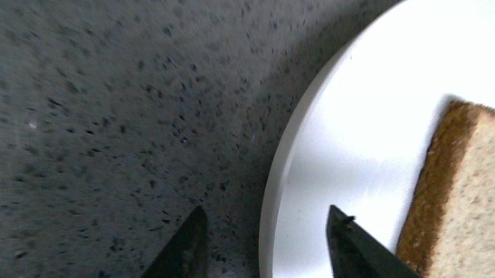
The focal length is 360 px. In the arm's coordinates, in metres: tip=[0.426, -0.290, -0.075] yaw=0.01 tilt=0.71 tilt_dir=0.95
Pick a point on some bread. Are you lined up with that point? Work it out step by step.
Bread: at (458, 240)
Going straight down, the gripper lands at: (230, 209)
Error right in the image ≈ 0.091 m
Error up in the image ≈ -0.013 m
Image right, in the arm's axes = (cos(yaw), sin(yaw)) = (cos(0.01), sin(0.01)) = (1.000, 0.010)
Image up, in the arm's axes = (-sin(yaw), cos(yaw)) = (-0.010, 1.000)
Move = error right × image right + error up × image up = 0.091 × (1.000, 0.010) + (-0.013) × (-0.010, 1.000) = (0.091, -0.012) m
Target = tip + move = (0.426, -0.290) + (0.091, -0.012) = (0.517, -0.302) m
Length of the move = √(0.091² + (-0.012)²) = 0.092 m
Lined up (within 0.02 m)? 0.092 ≥ 0.02, so no
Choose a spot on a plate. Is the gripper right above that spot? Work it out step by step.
Plate: at (351, 151)
Going straight down, the gripper lands at: (230, 209)
Error right in the image ≈ 0.046 m
Error up in the image ≈ 0.021 m
Image right, in the arm's axes = (cos(yaw), sin(yaw)) = (cos(0.01), sin(0.01)) = (1.000, 0.010)
Image up, in the arm's axes = (-sin(yaw), cos(yaw)) = (-0.010, 1.000)
Move = error right × image right + error up × image up = 0.046 × (1.000, 0.010) + 0.021 × (-0.010, 1.000) = (0.046, 0.021) m
Target = tip + move = (0.426, -0.290) + (0.046, 0.021) = (0.472, -0.269) m
Length of the move = √(0.046² + 0.021²) = 0.051 m
Lined up (within 0.02 m)? 0.051 ≥ 0.02, so no
